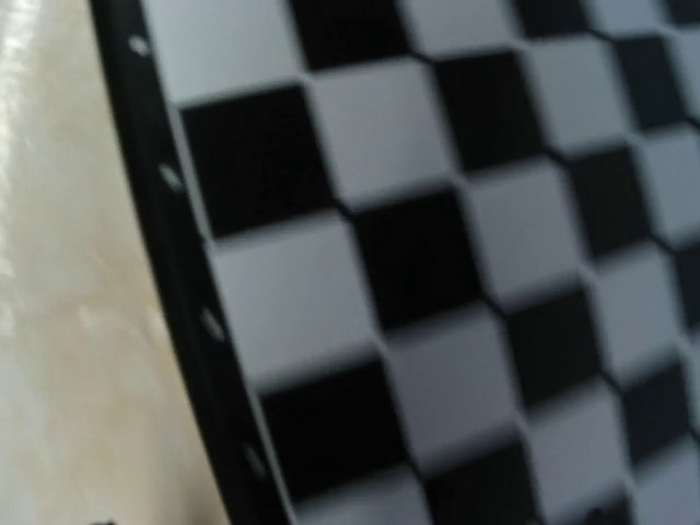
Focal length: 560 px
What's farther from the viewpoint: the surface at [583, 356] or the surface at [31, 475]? The surface at [583, 356]
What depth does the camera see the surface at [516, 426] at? About 14.0 cm
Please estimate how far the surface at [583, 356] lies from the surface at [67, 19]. About 16.6 cm
